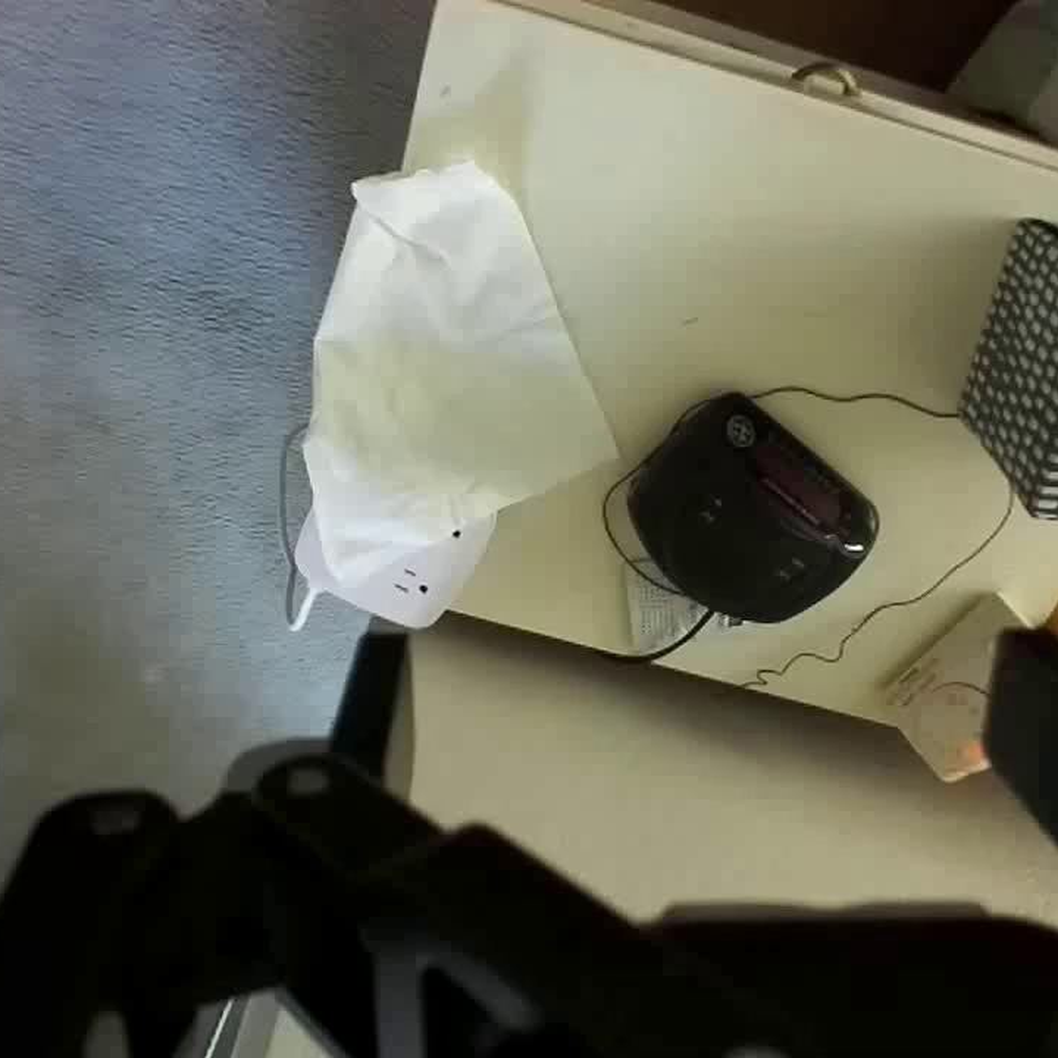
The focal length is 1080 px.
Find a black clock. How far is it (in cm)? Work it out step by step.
Location: (750, 509)
Endpoints: (657, 445), (829, 594)
Size in the image = sqrt((829 - 657)**2 + (594 - 445)**2) = 228 px
Physical size ~ 12.7 cm
Depth = focal length * physical size / size in the image = 1080 * 12.7 / 228 = 60.2 cm
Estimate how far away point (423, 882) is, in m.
0.092
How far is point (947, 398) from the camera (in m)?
0.607
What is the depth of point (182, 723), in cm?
165.8
